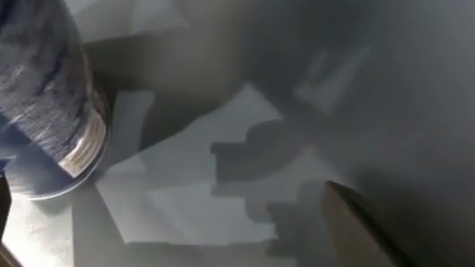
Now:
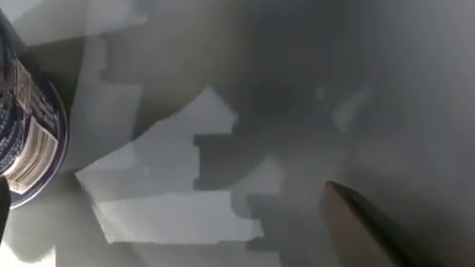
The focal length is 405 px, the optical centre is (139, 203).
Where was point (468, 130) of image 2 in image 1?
[472, 93]
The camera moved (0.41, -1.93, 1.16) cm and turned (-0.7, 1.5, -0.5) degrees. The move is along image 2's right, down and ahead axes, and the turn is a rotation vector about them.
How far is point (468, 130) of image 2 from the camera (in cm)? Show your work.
Match in image 1: (472, 93)
Lens distortion: small
Without the rotation = (472, 93) rotated by (0.7, -1.5, 0.5) degrees = (457, 93)
Disparity in y = 93 - 130 = -37 px
Pixels from centre = 93 - 203 = -110 px
Depth = (focal length × move down - pixels from centre × move ahead) / disparity = (405 × (-1.93) - (-110) × 1.16) / (-37) = (-781.65 - (-127.6)) / (-37) = -654.05 / (-37) = 17.7 cm
